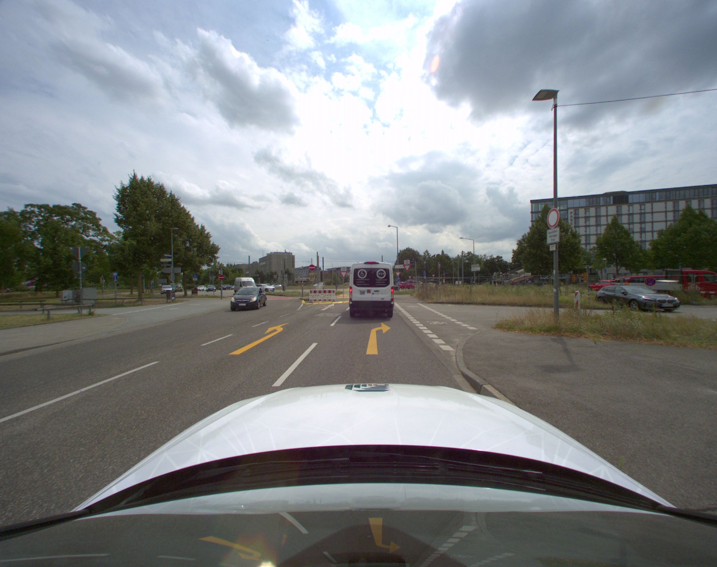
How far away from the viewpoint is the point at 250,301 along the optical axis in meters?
17.1

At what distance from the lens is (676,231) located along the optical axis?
43.0 meters

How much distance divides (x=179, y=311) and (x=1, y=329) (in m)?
7.29

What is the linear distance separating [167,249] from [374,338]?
28.9 m

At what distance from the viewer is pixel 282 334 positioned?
8.26 metres

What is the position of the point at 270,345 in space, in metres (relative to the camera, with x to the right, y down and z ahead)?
(-2.36, 1.61, 6.83)

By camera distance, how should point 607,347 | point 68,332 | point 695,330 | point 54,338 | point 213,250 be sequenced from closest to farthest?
1. point 607,347
2. point 695,330
3. point 54,338
4. point 68,332
5. point 213,250

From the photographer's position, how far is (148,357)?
6.14m

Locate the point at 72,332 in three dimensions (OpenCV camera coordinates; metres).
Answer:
(-10.84, 1.84, 9.98)

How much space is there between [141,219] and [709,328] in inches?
1329

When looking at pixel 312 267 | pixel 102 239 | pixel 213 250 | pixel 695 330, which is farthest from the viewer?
pixel 102 239

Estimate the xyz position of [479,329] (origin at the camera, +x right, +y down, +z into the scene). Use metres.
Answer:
(3.97, 1.59, 9.18)

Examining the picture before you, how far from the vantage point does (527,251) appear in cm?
4520

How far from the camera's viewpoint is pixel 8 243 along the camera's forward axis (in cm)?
3120

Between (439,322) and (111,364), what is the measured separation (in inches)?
391

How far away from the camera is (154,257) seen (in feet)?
87.1

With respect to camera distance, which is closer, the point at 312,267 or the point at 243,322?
the point at 243,322

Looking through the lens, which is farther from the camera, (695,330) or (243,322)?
(243,322)

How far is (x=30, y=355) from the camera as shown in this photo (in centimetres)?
679

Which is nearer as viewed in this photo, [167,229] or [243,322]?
[243,322]

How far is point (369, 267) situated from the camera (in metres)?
11.4

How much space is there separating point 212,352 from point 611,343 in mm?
9217

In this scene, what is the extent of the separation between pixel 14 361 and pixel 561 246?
180ft
